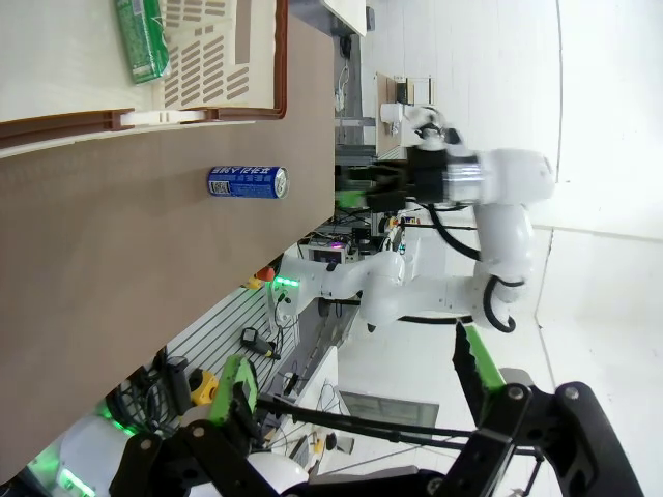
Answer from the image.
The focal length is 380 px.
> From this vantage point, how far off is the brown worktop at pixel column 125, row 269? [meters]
It's roughly 0.447 m from the lens.
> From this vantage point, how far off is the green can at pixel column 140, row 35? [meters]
It's roughly 0.352 m from the lens.
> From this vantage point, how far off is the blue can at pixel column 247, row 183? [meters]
It's roughly 0.584 m from the lens.
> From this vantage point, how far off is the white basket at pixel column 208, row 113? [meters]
It's roughly 0.272 m from the lens.
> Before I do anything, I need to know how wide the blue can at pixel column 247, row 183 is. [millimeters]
Somewhere near 51 mm.
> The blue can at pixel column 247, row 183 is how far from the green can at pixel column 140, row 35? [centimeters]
That's roughly 28.9 cm.
